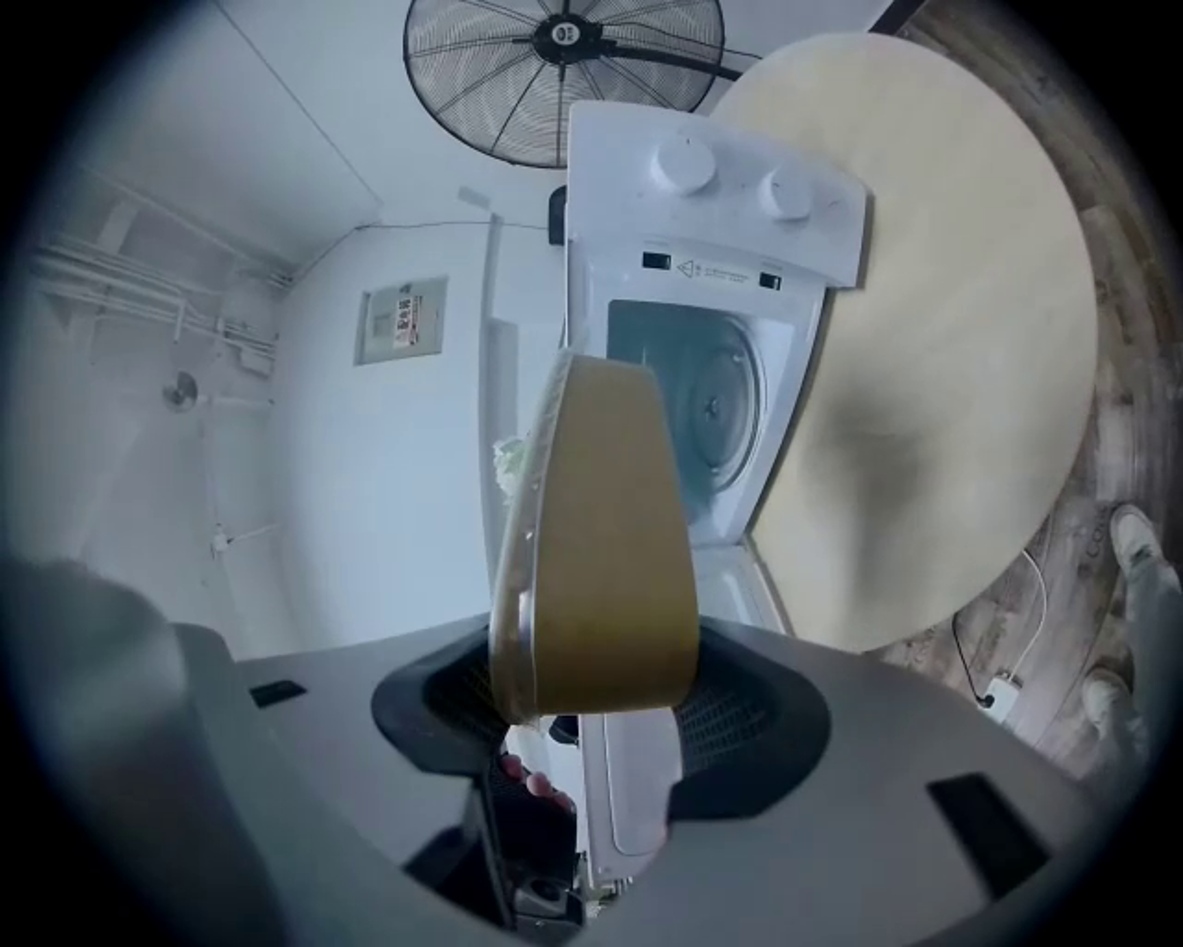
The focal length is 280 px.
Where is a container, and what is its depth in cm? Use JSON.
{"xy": [596, 553], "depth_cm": 7.9}
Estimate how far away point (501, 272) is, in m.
1.231
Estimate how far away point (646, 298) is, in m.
0.199
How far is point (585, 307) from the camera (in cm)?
19.7
